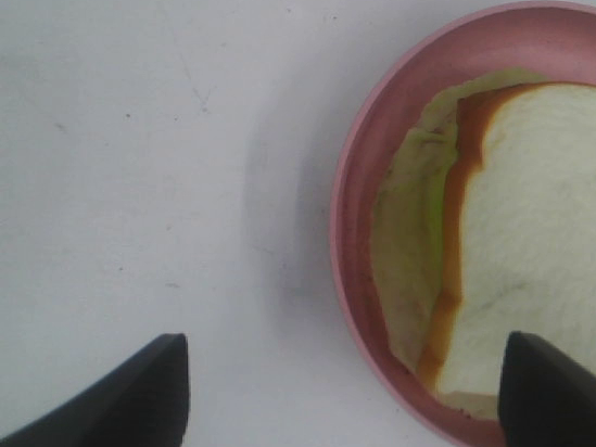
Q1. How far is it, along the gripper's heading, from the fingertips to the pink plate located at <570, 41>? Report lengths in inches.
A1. 6.8 in

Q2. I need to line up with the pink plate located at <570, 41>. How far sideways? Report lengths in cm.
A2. right: 11.0 cm

